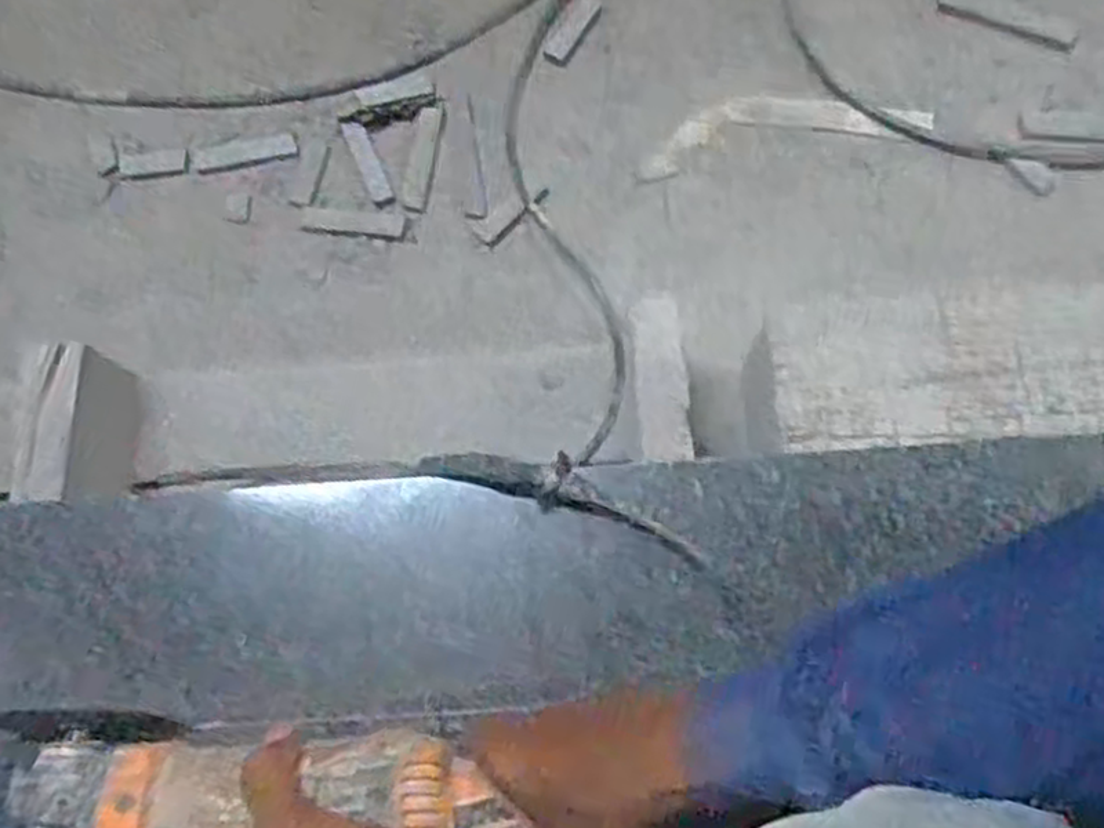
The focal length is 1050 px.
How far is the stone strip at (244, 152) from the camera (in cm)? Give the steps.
Edge pixels: (190, 161), (297, 144)
Actual span ≈ 8.8 cm
Apparent span = √((297 - 190)² + (161 - 144)²) = 108 px
Depth = focal length × actual span / apparent span = 1050 × 8.8 / 108 = 85.6 cm
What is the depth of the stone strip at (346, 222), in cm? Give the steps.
Edge pixels: (301, 216), (405, 227)
Actual span ≈ 8.4 cm
Apparent span = √((405 - 301)² + (227 - 216)²) = 105 px
Depth = focal length × actual span / apparent span = 1050 × 8.4 / 105 = 84.0 cm
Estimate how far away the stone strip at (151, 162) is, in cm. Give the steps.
Edge pixels: (117, 166), (186, 160)
Actual span ≈ 5.6 cm
Apparent span = √((186 - 117)² + (166 - 160)²) = 69 px
Depth = focal length × actual span / apparent span = 1050 × 5.6 / 69 = 85.2 cm
